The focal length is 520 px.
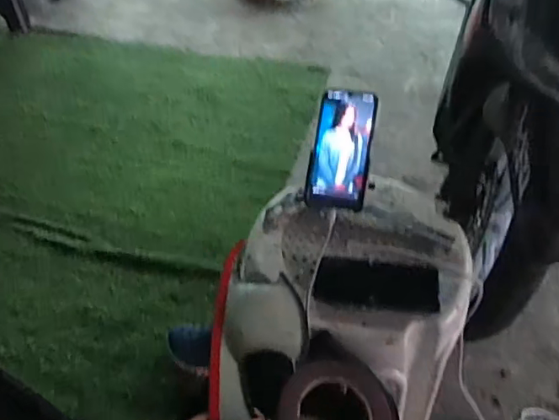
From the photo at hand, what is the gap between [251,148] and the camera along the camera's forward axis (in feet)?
5.167

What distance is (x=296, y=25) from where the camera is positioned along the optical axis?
6.880 feet

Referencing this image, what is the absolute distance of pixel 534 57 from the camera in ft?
2.600

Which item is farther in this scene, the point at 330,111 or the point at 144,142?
the point at 144,142

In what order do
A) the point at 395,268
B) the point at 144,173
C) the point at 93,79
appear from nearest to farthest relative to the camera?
the point at 395,268, the point at 144,173, the point at 93,79

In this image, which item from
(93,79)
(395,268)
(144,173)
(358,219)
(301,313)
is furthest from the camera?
(93,79)

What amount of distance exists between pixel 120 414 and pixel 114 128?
932 mm

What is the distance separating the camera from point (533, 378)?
107.3 centimetres

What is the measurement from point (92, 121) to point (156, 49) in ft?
1.658

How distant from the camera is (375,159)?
163.9 centimetres

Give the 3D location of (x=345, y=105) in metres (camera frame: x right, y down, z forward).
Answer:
(0.091, -0.145, 0.734)

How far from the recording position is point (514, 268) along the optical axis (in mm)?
885

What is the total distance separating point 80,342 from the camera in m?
1.141

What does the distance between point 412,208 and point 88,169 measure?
3.398 ft

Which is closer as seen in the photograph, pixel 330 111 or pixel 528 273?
pixel 330 111

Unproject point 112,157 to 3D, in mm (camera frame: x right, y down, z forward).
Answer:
(-508, -159, 1540)

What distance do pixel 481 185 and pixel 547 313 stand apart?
0.412 meters

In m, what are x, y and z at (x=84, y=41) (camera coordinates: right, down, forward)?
(-0.796, -0.685, 2.071)

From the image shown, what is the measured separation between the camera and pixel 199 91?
176.7 centimetres

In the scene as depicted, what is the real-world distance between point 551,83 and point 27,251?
1231mm

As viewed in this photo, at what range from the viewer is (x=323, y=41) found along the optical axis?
1967 mm

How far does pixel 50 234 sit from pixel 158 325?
43.7 cm
